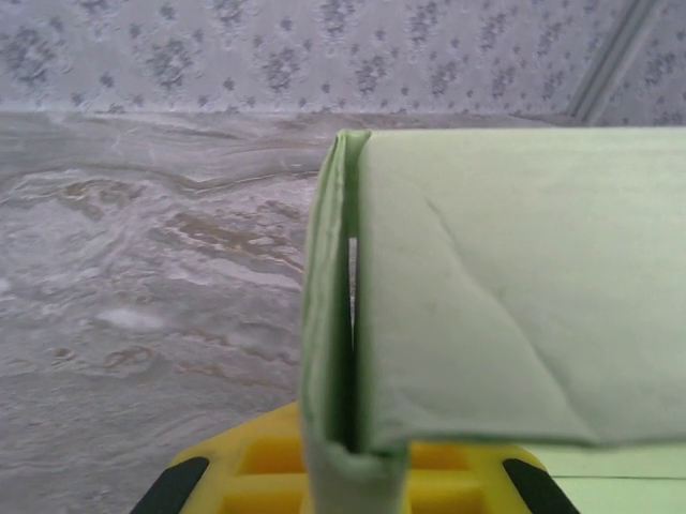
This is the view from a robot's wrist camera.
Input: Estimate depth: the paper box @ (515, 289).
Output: around 59 millimeters
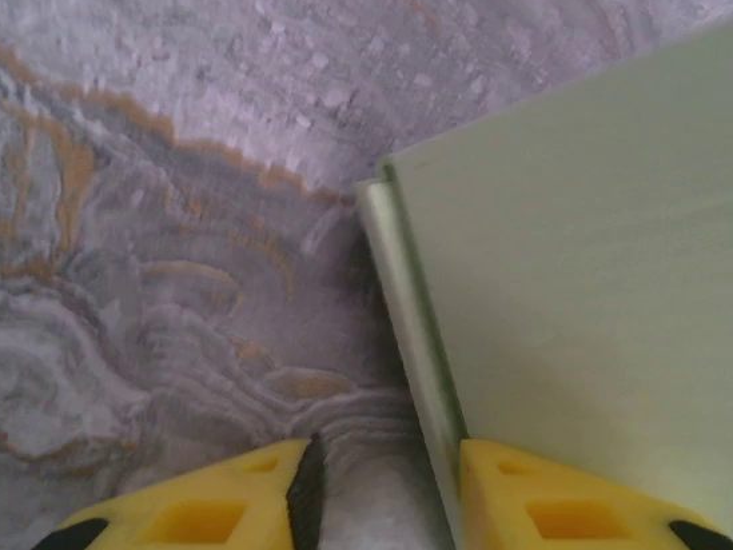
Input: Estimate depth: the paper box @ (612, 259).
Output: around 73 millimeters
